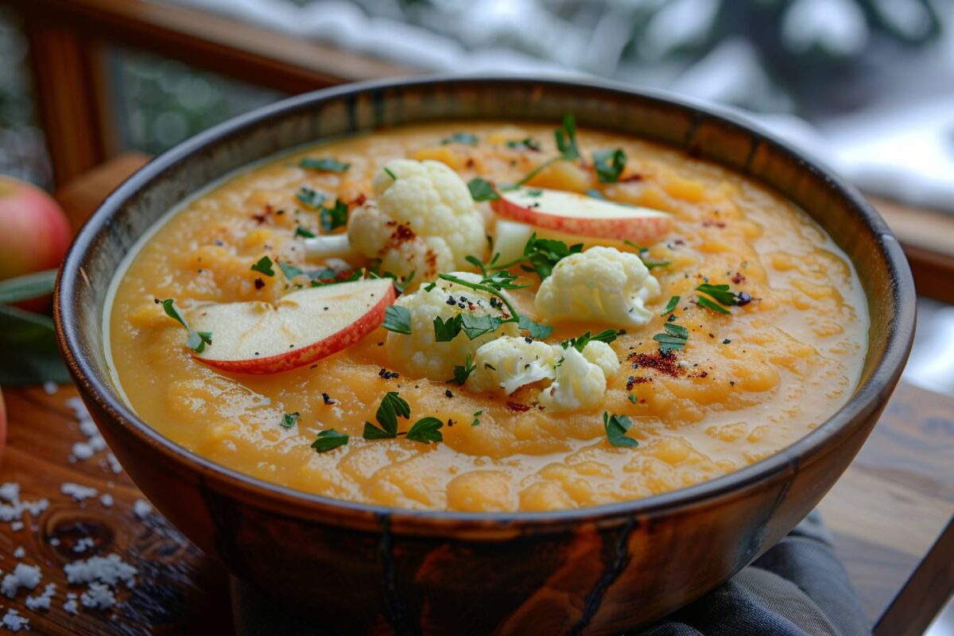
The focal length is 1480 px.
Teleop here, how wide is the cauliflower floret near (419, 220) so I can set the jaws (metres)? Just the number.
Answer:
0.036
